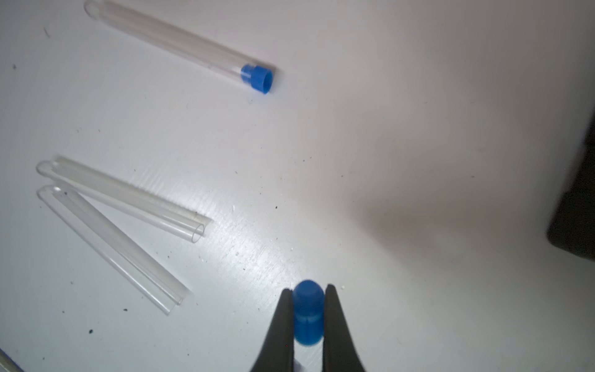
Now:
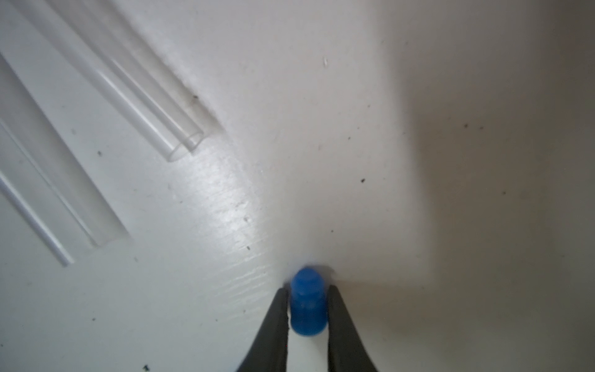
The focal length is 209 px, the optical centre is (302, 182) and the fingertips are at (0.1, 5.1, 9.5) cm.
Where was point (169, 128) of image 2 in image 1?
[183, 227]
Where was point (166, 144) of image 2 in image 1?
[186, 234]
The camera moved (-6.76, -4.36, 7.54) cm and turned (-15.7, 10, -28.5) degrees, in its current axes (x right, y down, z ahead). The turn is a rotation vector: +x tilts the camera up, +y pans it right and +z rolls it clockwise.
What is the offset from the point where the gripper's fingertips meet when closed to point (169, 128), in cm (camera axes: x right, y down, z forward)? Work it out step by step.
In image 1: (183, 227)
Lens distortion: small, but non-square pixels can throw off triangulation
Depth ≈ 7.7 cm
Right of the camera ≈ -4.9 cm
Down from the camera ≈ -1.8 cm
Offset = (right, down, depth) − fingertips = (-4.9, -1.8, 7.7) − (0.1, 5.1, 9.5) = (-5.0, -6.9, -1.8) cm
Would the fingertips close on that exact spot? no
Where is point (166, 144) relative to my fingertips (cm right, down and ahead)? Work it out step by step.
In image 1: (186, 234)
Lens distortion: small, but non-square pixels can throw off triangulation
Depth ≈ 7.8 cm
Right of the camera = (x − centre x) × depth / focal length = (166 − 302) × 7.8 / 209 = -5.1 cm
Down from the camera = (y − centre y) × depth / focal length = (144 − 182) × 7.8 / 209 = -1.4 cm
Offset = (right, down, depth) − fingertips = (-5.1, -1.4, 7.8) − (0.1, 5.1, 9.5) = (-5.2, -6.5, -1.7) cm
Would the fingertips close on that exact spot? no
